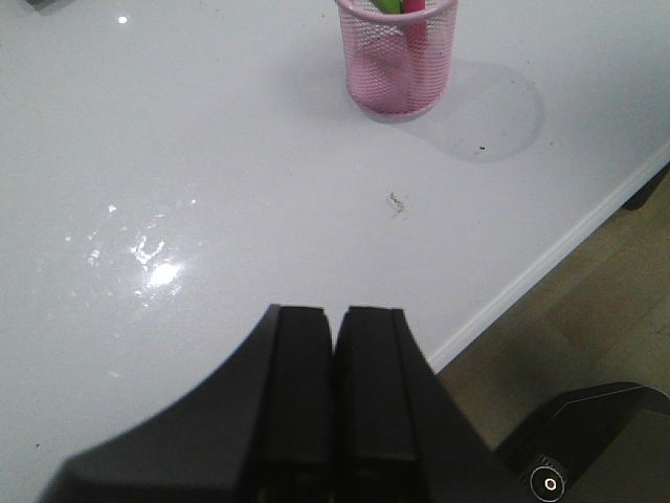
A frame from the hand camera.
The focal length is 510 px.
(1) Distance from the spot at <169, 377> to the spot at <604, 22>, in inches? A rough figure will do.
Solution: Approximately 17 inches.
(2) Distance from the spot at <574, 308> to the spot at <542, 50>, in inches? A rough figure will do.
Solution: Approximately 30 inches.
(3) Distance from the spot at <10, 256> to the spot at <515, 18>, in inches? A rough figure will do.
Solution: Approximately 17 inches.
(4) Can you tell how far the spot at <10, 256> is from the camera, in inches? A rough figure will do.
Solution: Approximately 15 inches.
(5) Please tell me the depth of the spot at <515, 18> as seen from the camera. In inches, please. A rough figure will do.
Solution: Approximately 17 inches.
(6) What's the extra depth of the spot at <542, 50> beyond the spot at <169, 377>, in inches? A rough figure will do.
Solution: Approximately 3 inches.
